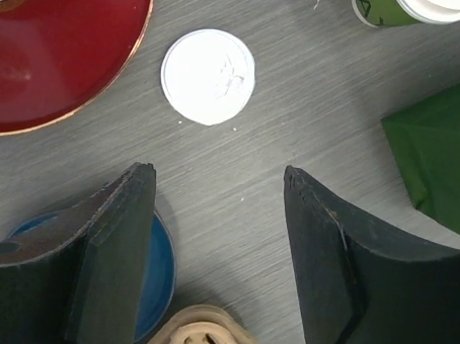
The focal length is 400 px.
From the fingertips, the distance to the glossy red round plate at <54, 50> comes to 29.6 centimetres.
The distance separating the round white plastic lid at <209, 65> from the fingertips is 23.5 centimetres.
